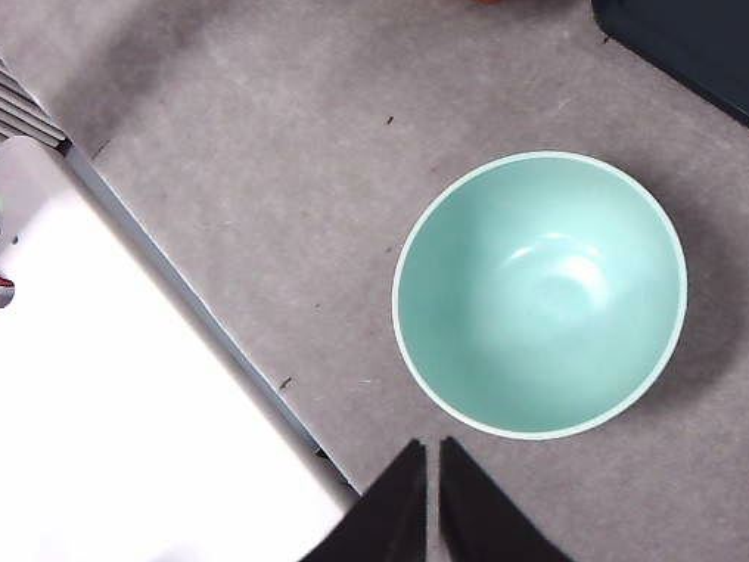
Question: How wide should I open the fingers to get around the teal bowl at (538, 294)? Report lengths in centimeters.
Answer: about 11.8 cm

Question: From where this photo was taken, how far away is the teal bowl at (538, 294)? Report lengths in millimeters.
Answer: about 321 mm

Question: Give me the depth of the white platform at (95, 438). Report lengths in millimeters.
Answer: about 392 mm

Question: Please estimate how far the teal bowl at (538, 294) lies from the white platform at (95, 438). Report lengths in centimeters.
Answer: about 27.2 cm

